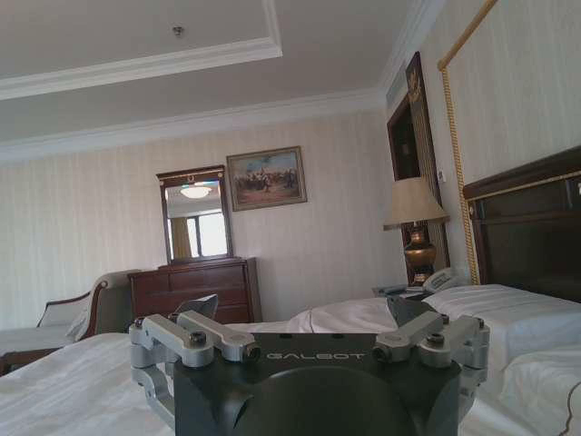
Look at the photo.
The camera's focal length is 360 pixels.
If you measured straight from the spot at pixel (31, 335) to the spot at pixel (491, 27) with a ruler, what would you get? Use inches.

168.4 inches

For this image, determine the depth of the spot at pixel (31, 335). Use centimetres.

336.0 centimetres

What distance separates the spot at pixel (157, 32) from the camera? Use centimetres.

251.6 centimetres

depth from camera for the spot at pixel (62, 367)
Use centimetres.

138.8 centimetres

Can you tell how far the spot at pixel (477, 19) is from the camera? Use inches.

66.9 inches

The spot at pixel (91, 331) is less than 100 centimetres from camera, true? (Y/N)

N

